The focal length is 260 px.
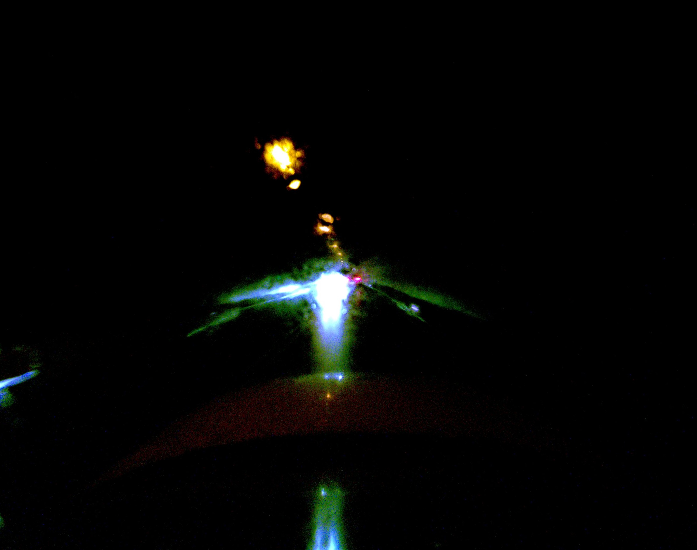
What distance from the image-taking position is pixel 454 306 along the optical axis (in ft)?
29.7

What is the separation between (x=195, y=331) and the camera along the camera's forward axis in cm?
392

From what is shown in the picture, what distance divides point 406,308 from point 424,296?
320 cm

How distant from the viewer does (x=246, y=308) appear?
5822 mm

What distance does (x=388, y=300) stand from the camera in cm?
1482

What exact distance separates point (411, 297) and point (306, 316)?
7.11 metres

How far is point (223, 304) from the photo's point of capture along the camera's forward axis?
4555mm

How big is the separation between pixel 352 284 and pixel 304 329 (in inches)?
874

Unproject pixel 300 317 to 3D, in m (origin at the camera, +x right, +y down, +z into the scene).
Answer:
(-1.83, 1.48, 8.97)

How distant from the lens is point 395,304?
12419 millimetres

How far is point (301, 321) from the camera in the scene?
8791 millimetres

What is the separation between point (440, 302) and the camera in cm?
1046

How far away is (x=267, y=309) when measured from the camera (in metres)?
6.40

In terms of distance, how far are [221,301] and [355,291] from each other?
82.9ft

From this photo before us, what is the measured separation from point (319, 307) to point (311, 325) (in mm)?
3867

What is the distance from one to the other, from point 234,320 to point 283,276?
20083 millimetres

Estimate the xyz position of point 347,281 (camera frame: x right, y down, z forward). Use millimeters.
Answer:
(-723, 846, 29676)

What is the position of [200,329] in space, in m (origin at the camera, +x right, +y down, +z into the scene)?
(-2.41, 0.87, 4.11)
